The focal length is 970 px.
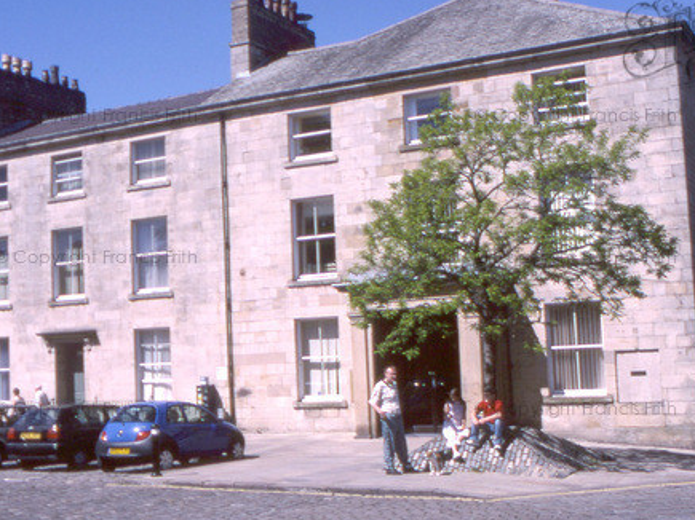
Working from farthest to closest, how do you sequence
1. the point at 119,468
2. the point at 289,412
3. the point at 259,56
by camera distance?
1. the point at 259,56
2. the point at 289,412
3. the point at 119,468

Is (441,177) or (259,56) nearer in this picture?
(441,177)

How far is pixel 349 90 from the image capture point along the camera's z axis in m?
24.9

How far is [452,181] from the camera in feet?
55.5

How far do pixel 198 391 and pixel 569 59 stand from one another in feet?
41.6

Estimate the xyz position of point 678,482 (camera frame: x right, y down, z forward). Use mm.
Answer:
(5250, 3538, 15345)

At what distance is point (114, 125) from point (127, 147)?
75 cm

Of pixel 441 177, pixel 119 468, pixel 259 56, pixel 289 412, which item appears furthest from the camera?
pixel 259 56

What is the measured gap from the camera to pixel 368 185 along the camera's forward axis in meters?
24.5

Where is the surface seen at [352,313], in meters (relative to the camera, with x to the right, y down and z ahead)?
(0.12, 1.30, 23.63)

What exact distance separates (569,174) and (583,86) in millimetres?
2240

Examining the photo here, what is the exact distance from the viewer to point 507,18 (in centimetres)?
2509

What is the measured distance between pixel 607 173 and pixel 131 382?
15563 millimetres

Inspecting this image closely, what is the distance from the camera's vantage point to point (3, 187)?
30.5 metres

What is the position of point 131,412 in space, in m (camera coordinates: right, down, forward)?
(-4.26, 3.01, 19.25)

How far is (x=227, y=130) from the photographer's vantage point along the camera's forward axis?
26.6 metres

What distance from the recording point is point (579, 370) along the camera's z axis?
2201 cm

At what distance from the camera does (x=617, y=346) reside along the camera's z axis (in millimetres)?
21400

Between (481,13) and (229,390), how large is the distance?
12143mm

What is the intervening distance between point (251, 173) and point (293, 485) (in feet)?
40.0

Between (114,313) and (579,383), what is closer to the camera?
(579,383)

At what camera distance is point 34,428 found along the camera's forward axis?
66.0 feet
